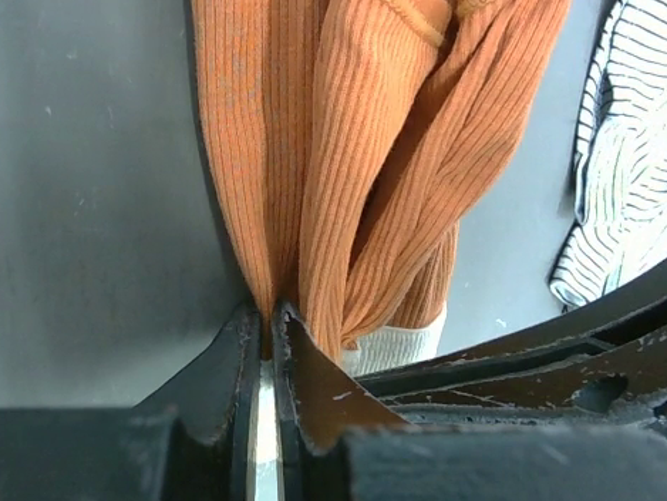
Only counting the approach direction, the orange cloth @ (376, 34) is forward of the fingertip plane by 26 millimetres.
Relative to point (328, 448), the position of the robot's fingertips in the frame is higher.
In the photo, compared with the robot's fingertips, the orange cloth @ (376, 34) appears higher.
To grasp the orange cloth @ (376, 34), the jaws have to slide right.
